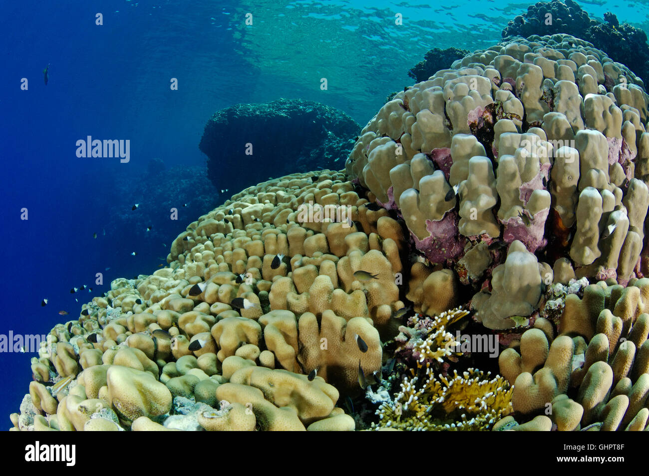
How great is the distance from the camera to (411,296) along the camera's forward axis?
12.1 ft

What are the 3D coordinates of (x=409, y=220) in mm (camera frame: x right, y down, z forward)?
(928, -196, 3582)

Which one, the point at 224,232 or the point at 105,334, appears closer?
the point at 105,334

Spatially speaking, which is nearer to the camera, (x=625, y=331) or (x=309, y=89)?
(x=625, y=331)

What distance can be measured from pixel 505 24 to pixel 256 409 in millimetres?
34574

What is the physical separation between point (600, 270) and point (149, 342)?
447 cm

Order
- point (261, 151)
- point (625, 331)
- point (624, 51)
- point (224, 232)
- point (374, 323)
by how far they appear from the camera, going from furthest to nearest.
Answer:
point (261, 151) > point (624, 51) > point (224, 232) > point (374, 323) > point (625, 331)

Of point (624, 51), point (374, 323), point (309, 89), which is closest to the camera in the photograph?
point (374, 323)

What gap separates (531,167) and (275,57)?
38949 millimetres

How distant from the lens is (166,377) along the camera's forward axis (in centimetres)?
282

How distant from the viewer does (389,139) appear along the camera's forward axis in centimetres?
455

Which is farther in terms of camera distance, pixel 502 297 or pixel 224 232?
pixel 224 232

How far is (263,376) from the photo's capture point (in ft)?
7.95

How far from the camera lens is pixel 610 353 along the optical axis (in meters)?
2.53

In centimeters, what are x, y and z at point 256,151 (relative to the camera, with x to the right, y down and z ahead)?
(-351, -450, 1703)

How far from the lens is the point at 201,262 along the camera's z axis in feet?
16.5

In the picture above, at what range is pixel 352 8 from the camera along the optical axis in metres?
26.6

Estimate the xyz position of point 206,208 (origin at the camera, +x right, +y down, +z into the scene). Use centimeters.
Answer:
(-760, -190, 2116)

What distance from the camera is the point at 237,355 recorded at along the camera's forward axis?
294 centimetres

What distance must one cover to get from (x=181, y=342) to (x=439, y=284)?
2.72 m

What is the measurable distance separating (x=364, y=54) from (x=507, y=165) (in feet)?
117

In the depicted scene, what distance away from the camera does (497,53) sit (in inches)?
201

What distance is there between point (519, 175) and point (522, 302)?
3.80ft
